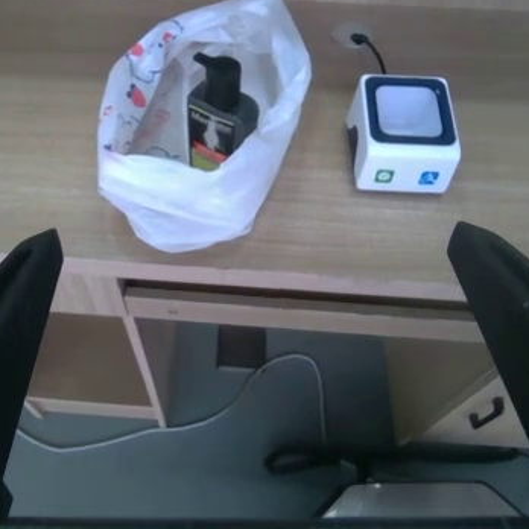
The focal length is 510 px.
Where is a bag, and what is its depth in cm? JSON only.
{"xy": [161, 195], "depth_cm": 43.8}
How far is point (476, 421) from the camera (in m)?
0.811
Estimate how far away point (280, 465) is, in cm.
103.7
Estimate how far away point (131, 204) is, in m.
0.453
